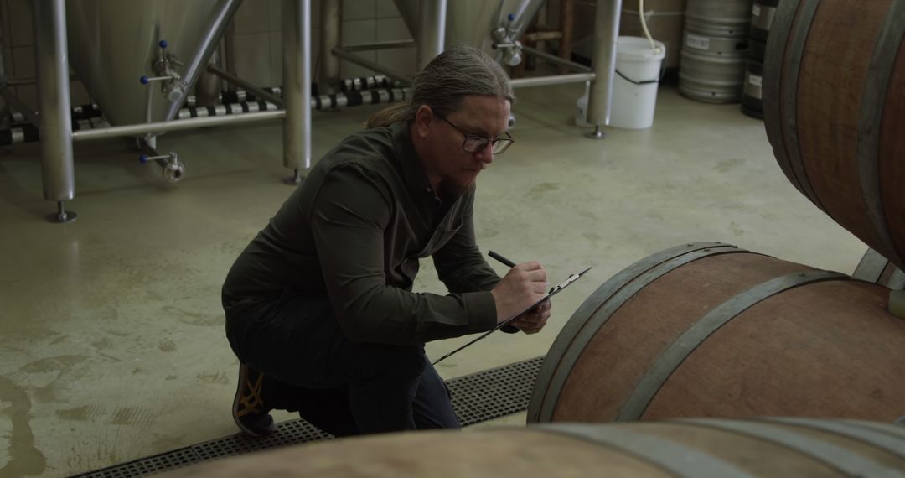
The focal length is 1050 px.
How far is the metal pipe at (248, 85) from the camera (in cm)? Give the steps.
Edge pixels: (206, 66), (283, 104)
Real size ≈ 34.8 cm
Apparent size = √((283 − 206)² + (104 − 66)²) = 86 px
Depth = focal length × real size ÷ apparent size = 1050 × 34.8 ÷ 86 = 424.9 cm
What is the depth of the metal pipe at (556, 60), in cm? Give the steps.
Edge pixels: (521, 45), (586, 72)
Real size ≈ 33.5 cm
Apparent size = √((586 − 521)² + (72 − 45)²) = 70 px
Depth = focal length × real size ÷ apparent size = 1050 × 33.5 ÷ 70 = 502.5 cm
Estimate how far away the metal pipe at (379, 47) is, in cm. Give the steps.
Edge pixels: (331, 51), (417, 43)
Real size ≈ 40.8 cm
Apparent size = √((417 − 331)² + (51 − 43)²) = 86 px
Depth = focal length × real size ÷ apparent size = 1050 × 40.8 ÷ 86 = 498.1 cm
